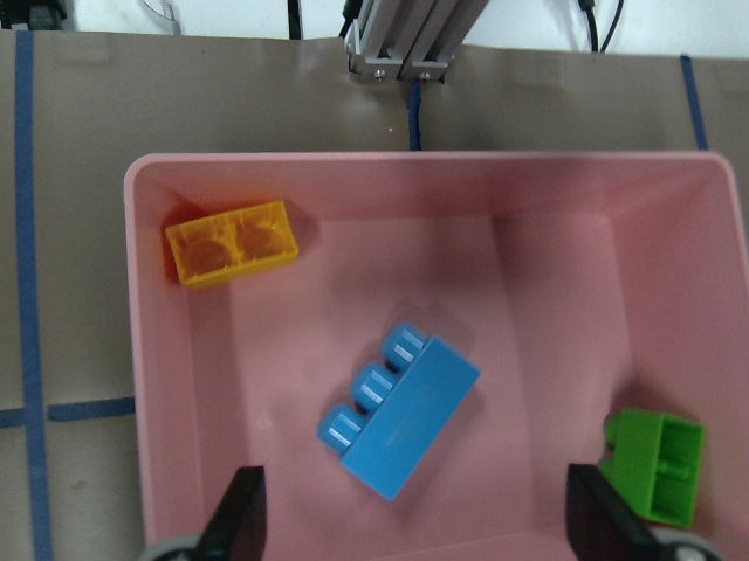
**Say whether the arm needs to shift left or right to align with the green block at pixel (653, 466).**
Right

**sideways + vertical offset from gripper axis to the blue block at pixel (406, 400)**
0.4 centimeters right, then 3.1 centimeters down

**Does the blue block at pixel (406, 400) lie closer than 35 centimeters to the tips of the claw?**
Yep

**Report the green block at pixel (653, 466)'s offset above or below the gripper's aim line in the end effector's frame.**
7.4 centimeters down

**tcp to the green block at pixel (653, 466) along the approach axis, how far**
16.3 centimeters

